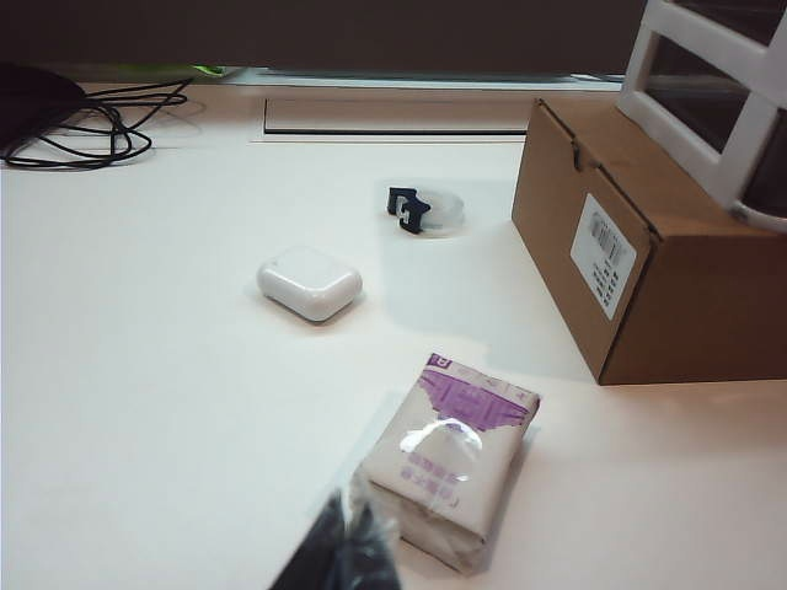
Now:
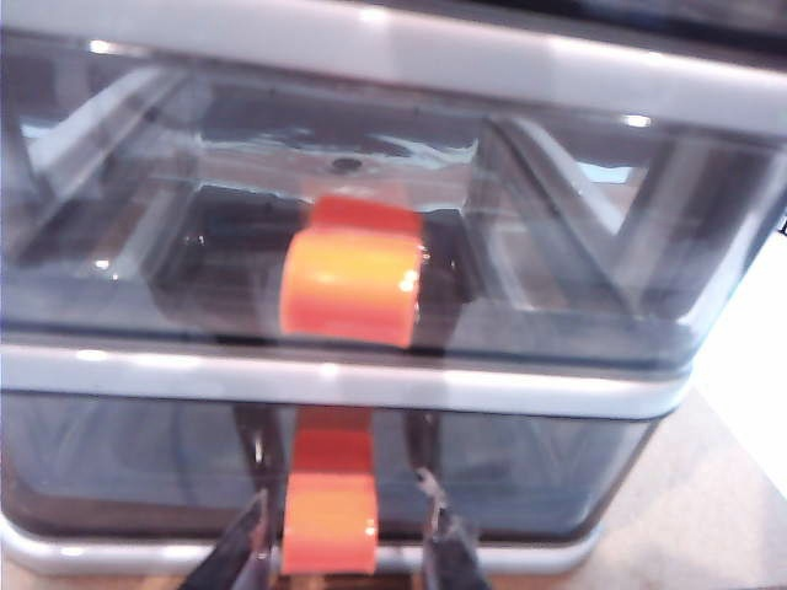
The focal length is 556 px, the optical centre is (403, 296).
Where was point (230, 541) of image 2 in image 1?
on the gripper
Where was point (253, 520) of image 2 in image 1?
on the gripper
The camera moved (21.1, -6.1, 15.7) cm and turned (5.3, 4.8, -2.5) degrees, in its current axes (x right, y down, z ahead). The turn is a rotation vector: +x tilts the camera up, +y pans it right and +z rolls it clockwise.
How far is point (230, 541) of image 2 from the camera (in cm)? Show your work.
In image 1: it moves with the camera, so can't triangulate
Depth: about 8.3 cm
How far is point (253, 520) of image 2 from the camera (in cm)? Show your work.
In image 1: it moves with the camera, so can't triangulate
Depth: about 8.7 cm
